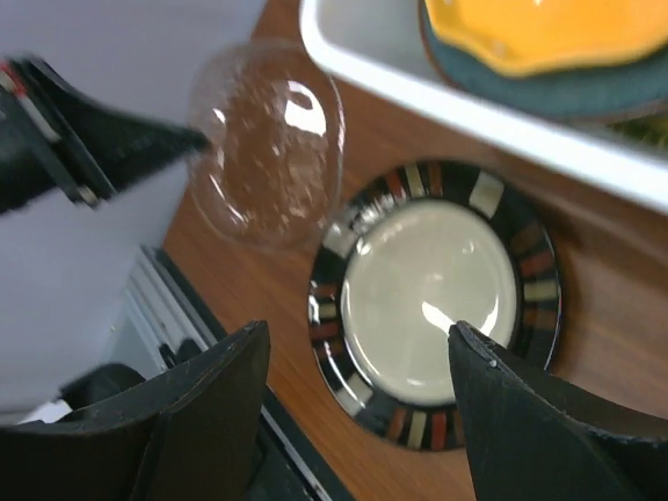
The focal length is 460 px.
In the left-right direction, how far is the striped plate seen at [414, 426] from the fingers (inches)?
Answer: 1.7 in to the right
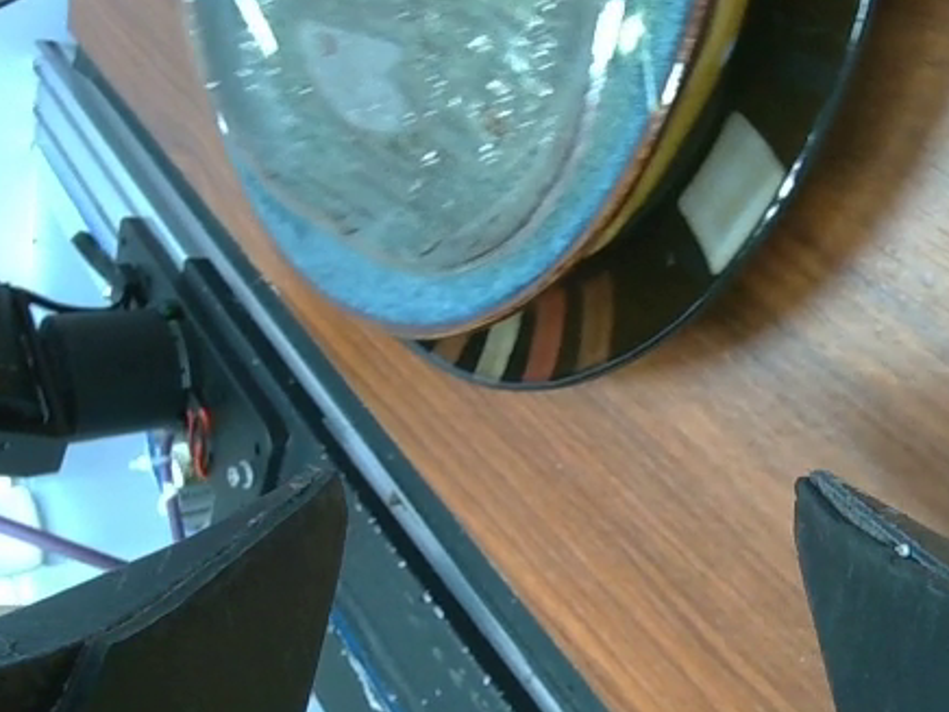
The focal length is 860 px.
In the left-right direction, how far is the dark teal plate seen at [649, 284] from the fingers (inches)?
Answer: 0.8 in to the right
